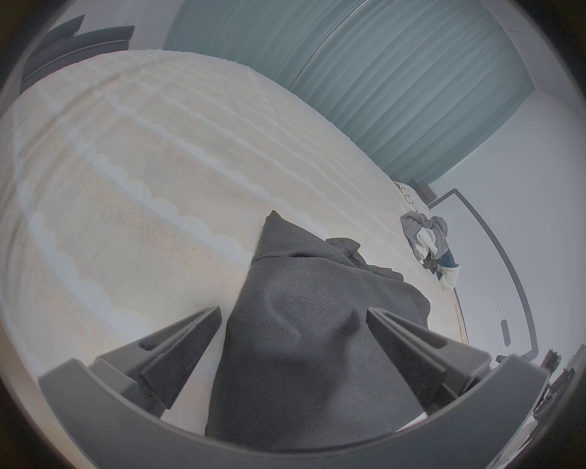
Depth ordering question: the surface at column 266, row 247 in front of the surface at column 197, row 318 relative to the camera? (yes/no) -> no
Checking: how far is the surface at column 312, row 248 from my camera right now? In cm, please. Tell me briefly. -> That's 12.3 cm.
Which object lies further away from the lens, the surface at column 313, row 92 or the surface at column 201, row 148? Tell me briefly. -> The surface at column 313, row 92 lies farther out.
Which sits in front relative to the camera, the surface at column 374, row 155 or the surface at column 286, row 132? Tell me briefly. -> The surface at column 286, row 132, by the look of it.
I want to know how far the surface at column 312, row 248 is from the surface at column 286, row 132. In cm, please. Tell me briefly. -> I'd say 30.1 cm.
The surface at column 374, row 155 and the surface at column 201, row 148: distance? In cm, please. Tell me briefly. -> Roughly 165.9 cm.
